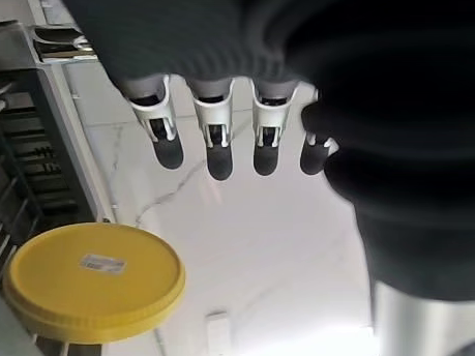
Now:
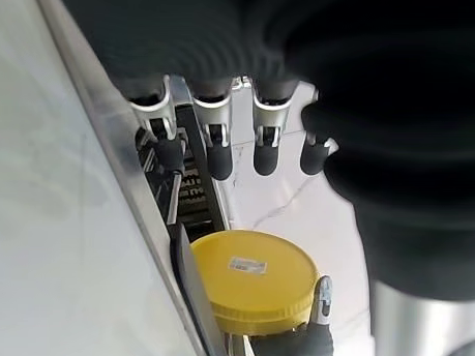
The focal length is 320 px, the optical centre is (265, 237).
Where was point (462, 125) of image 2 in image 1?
on the gripper
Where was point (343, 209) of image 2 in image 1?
[235, 199]
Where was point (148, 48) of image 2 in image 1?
on the gripper
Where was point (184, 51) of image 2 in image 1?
on the gripper
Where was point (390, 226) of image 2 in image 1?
on the gripper
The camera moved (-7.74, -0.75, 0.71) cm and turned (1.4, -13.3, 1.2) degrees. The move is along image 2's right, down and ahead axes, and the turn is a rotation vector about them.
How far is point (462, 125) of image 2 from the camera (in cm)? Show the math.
In image 1: it moves with the camera, so can't triangulate
Depth by eye ~ 4.8 cm
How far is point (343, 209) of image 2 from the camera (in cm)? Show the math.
In image 1: (235, 199)
Lens distortion: small
Corrected for the turn = (235, 199) rotated by (-1.4, 13.3, -1.2) degrees = (309, 207)
Parallax in x = 309 - 343 = -34 px
Pixels from centre = 309 - 265 = 44 px
Depth = (focal length * move right - pixels from centre * move ahead) / parallax = (320 * (-7.74) - 44 * 0.71) / (-34) = (-2476.8 - 31.24) / (-34) = -2508.04 / (-34) = 73.8 cm
